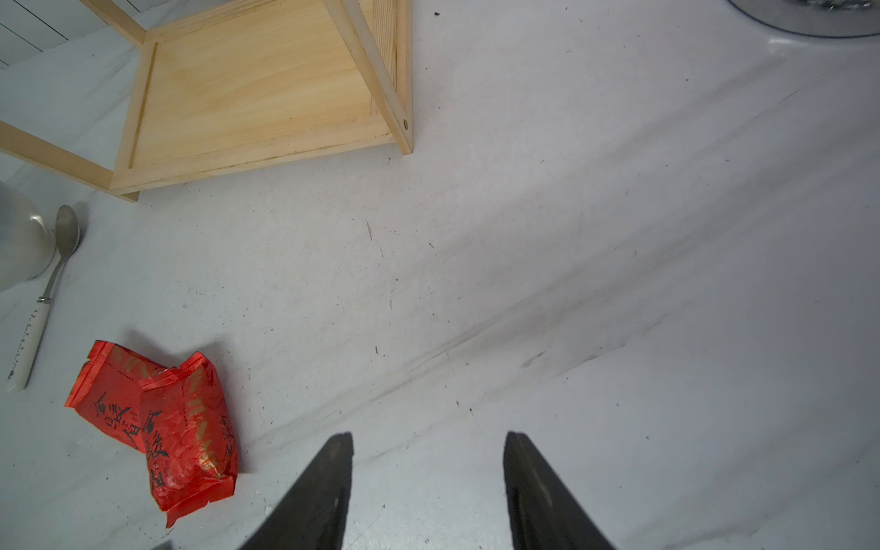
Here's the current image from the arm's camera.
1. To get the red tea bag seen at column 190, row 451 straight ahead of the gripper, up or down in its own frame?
down
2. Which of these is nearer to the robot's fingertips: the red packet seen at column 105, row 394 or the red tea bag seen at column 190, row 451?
red tea bag
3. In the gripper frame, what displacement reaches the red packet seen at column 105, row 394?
left 10.3 inches, down 4.0 inches, forward 4.6 inches
